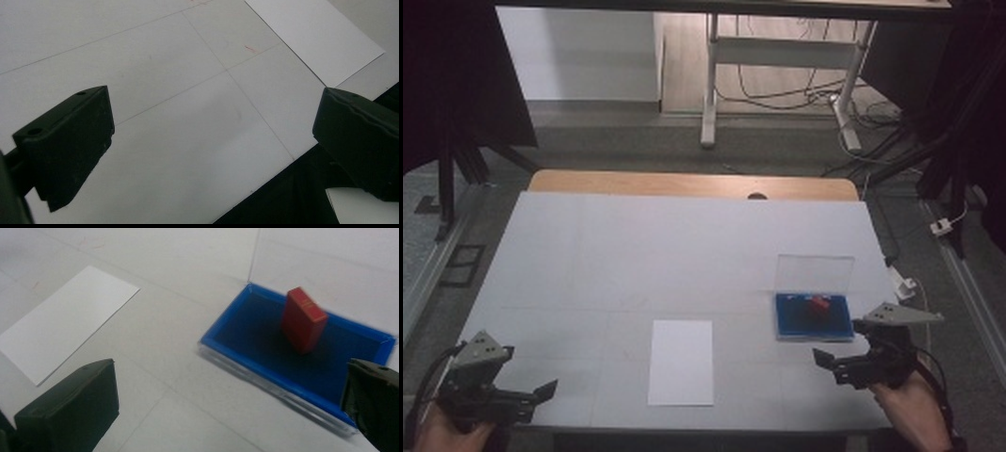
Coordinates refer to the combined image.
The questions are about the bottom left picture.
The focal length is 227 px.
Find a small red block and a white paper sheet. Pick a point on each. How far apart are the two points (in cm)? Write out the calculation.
Small red block: at (303, 319), depth ≈ 15.4 cm
White paper sheet: at (66, 322), depth ≈ 26.2 cm
Difference in the image plane ≈ 23.1 cm
Depth difference = 26.2 − 15.4 = 10.8 cm
Straight-line distance = √(difference in the image plane² + depth difference²) = √(23.1² + 10.8²) = 25.5 cm
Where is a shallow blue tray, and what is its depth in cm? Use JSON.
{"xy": [232, 324], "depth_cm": 20.6}
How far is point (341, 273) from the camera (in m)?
0.24
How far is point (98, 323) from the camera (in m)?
0.25
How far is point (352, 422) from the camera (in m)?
0.15
